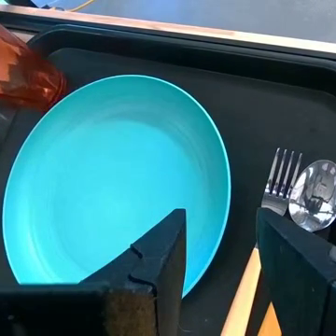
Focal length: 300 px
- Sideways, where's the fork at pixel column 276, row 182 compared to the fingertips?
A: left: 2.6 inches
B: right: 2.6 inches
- B
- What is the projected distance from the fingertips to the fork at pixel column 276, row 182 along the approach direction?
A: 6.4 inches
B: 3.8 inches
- A
